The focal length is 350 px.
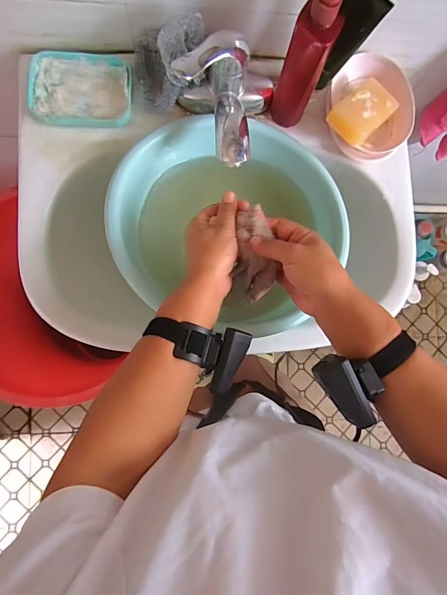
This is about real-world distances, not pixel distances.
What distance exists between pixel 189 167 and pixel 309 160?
0.17m

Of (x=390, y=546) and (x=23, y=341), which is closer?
(x=390, y=546)

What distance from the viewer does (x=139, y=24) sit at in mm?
461

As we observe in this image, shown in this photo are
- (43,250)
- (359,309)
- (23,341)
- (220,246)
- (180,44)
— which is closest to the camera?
(359,309)

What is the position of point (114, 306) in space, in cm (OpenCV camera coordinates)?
(-15.7, 1.3, 51.0)

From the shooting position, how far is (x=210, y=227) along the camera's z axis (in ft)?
1.28

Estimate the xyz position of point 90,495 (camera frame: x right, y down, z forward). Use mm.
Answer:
(-95, 141, 247)

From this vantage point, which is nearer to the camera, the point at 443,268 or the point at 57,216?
the point at 57,216

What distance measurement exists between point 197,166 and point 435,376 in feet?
1.36

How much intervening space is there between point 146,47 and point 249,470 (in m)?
0.52

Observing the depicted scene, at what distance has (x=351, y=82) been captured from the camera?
51.9 centimetres

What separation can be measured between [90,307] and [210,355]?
0.745 feet

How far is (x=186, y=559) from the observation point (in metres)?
0.19

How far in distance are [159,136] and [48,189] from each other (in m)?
0.17

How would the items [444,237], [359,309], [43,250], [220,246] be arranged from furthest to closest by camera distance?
1. [444,237]
2. [43,250]
3. [220,246]
4. [359,309]

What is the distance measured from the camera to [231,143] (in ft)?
1.43

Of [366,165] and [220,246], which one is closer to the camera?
[220,246]

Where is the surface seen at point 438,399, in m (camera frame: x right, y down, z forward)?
(0.189, 0.090, 0.305)

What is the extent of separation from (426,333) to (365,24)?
1.24m

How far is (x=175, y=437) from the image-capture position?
32.8 centimetres

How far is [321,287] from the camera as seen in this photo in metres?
0.35

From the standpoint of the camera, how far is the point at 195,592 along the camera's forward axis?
169 millimetres

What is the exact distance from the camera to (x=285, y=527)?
207 millimetres
